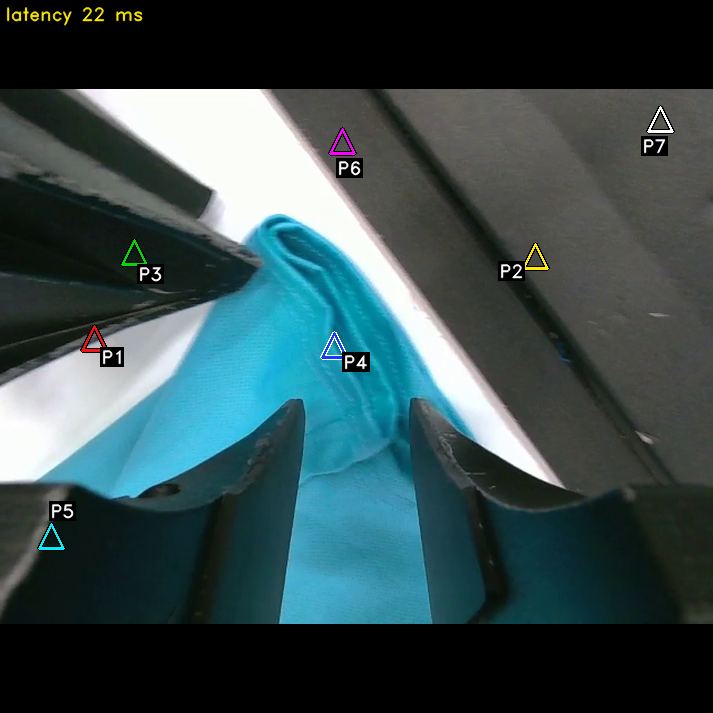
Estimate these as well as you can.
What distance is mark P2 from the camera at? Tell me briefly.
Mark P2 appears at a camera distance of 14.0 cm.
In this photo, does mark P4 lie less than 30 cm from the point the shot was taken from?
yes
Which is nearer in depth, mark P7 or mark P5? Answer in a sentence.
Between mark P7 and mark P5, the one closer to the camera is mark P5.
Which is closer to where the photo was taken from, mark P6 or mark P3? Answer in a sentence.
Mark P6 and mark P3 differ in depth, and the closer of them is mark P3.
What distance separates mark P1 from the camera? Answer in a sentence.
The picture puts mark P1 at a depth of 13.2 cm.
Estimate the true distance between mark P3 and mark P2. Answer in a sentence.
Taking depth into account, mark P3 and mark P2 are 12.2 cm apart.
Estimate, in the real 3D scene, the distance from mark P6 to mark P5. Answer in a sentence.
The Euclidean distance from mark P6 to mark P5 measures 14.9 cm.
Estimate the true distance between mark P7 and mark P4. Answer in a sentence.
distance from mark P7 to mark P4 is roughly 12.2 cm
